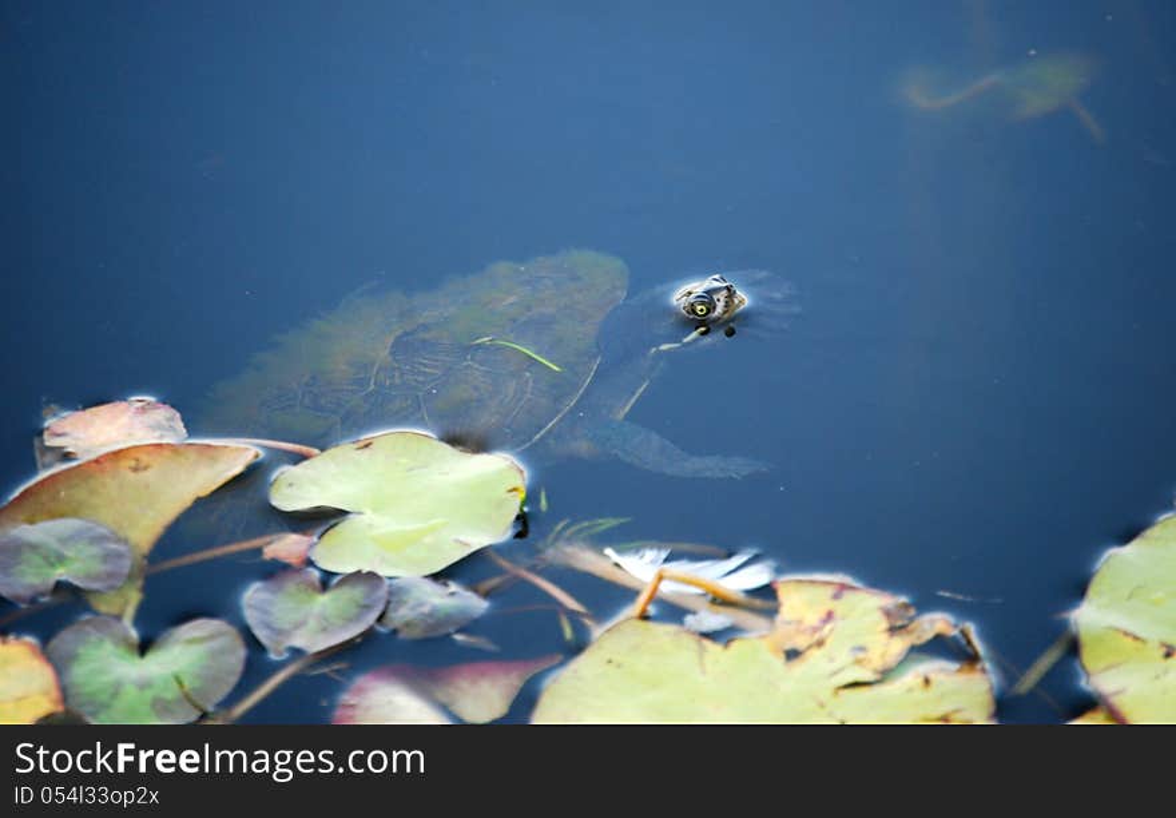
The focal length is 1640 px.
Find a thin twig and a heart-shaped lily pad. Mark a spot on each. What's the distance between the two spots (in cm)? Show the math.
Thin twig: pixel (670, 596), depth ≈ 79.3 cm
Heart-shaped lily pad: pixel (404, 501), depth ≈ 81.0 cm
Offset in the image plane ≈ 13.8 cm
Depth offset = 81.0 - 79.3 = 1.7 cm
Straight-line distance = √(offset in the image plane² + depth offset²) = √(13.8² + 1.7²) = 13.9 cm
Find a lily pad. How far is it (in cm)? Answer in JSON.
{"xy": [774, 667], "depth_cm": 74.4}
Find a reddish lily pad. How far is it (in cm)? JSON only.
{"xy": [436, 693], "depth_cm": 76.1}
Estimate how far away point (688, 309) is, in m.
0.91
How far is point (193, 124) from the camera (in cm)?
101.5
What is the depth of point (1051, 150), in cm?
98.4
